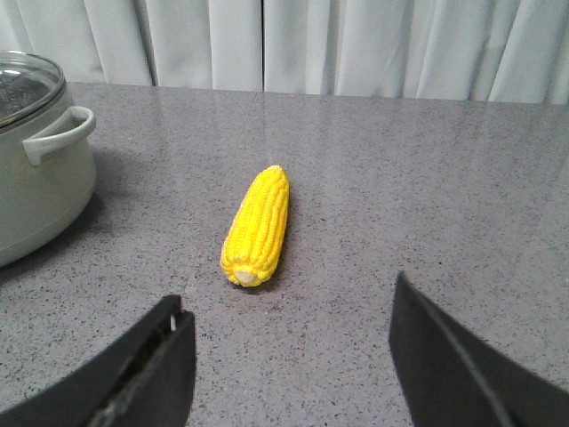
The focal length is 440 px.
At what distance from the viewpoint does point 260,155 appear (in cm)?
59.5

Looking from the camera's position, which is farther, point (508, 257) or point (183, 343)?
point (508, 257)

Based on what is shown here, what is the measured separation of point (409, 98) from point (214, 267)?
504 millimetres

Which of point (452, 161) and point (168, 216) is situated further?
point (452, 161)

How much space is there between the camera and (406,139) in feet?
2.087

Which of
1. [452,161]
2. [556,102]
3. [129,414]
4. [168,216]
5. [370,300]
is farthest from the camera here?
[556,102]

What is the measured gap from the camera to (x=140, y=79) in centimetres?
78.3

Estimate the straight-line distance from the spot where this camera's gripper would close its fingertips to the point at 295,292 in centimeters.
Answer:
28.3

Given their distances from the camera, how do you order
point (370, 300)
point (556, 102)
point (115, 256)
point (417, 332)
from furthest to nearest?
1. point (556, 102)
2. point (115, 256)
3. point (370, 300)
4. point (417, 332)

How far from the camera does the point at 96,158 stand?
58.0cm

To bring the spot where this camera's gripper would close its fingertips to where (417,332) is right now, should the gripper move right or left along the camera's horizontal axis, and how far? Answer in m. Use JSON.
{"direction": "right", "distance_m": 0.026}

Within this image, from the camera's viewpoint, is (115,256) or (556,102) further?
(556,102)

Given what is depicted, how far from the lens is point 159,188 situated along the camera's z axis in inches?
20.72

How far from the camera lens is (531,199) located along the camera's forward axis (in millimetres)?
516

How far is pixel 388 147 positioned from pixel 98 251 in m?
0.399

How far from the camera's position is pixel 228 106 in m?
0.724

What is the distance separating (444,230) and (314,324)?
0.626ft

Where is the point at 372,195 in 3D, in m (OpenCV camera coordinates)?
(0.108, -0.009, 0.520)

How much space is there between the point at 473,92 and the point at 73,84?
0.699 metres

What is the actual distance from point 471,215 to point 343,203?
0.141 meters

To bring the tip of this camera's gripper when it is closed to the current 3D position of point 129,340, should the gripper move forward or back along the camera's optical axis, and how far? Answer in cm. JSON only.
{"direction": "back", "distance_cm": 2.8}

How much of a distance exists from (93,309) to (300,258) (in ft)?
0.626

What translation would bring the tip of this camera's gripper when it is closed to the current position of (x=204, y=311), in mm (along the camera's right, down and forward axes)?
(-70, 61, 259)

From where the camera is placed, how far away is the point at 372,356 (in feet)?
1.123

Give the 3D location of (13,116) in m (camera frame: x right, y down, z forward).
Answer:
(-0.215, -0.069, 0.355)

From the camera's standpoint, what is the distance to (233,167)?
22.39 inches

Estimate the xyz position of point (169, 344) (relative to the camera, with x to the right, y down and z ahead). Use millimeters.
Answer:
(-24, 31, 95)
